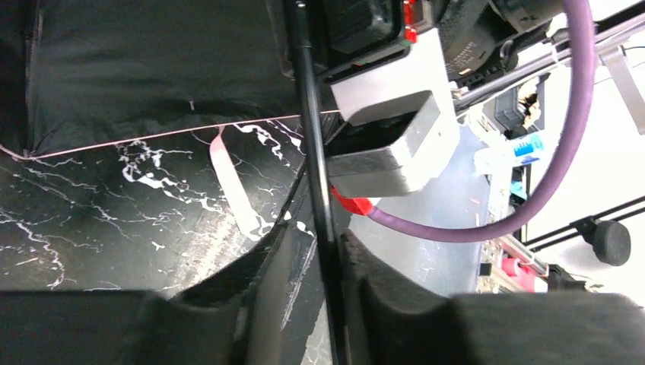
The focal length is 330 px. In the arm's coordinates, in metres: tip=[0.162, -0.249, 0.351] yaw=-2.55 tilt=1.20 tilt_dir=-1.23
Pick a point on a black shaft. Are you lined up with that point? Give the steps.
Black shaft: pixel (328, 241)
Spot straight below the gripper: (172, 253)
Error right in the image: about -0.013 m (measured in the arm's xy plane; from this camera angle, the point appears right of the landing spot)
Error up in the image: about -0.010 m (measured in the arm's xy plane; from this camera angle, the point appears above the landing spot)
Image right, in the arm's axes = (cos(yaw), sin(yaw)) = (cos(-2.55), sin(-2.55)) = (-0.830, -0.558)
Image up, in the arm's axes = (-sin(yaw), cos(yaw)) = (0.558, -0.830)
Move = error right * image right + error up * image up = -0.013 * (-0.830, -0.558) + (-0.010) * (0.558, -0.830) = (0.005, 0.016) m
New position = tip + move = (0.162, -0.249) + (0.005, 0.016) = (0.167, -0.233) m
Length of the move = sqrt(0.005^2 + 0.016^2) = 0.017 m
Lined up (within 0.02 m)? 0.017 < 0.02, so yes
